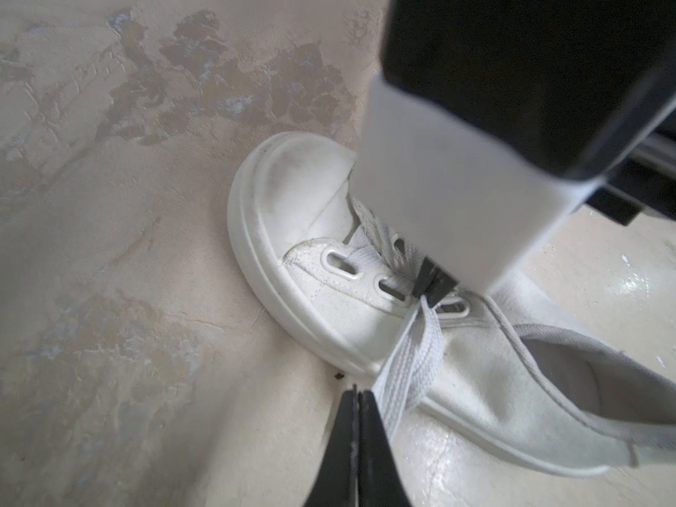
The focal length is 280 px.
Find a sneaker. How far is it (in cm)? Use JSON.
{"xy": [498, 363], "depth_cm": 13.0}
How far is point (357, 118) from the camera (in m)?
0.231
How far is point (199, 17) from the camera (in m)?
0.225
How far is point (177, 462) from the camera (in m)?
0.134
